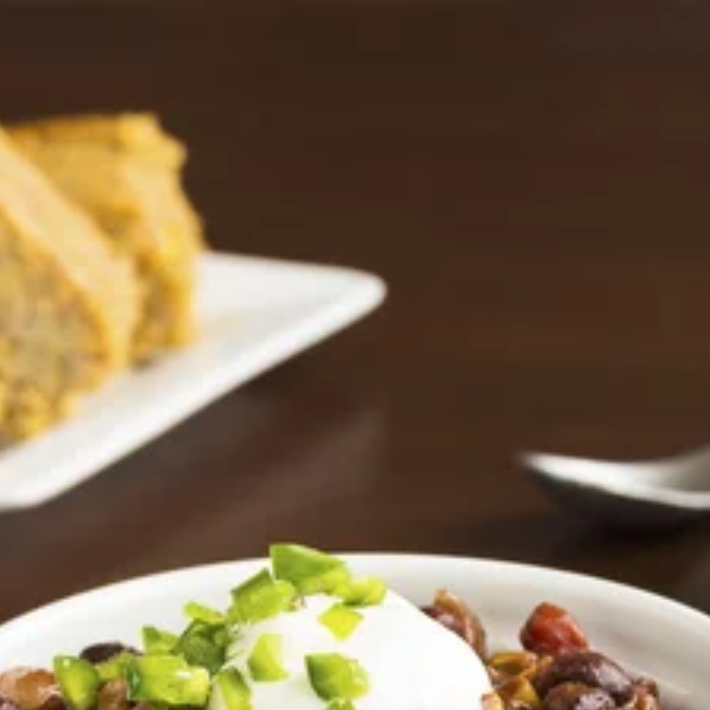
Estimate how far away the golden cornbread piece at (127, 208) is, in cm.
118.5
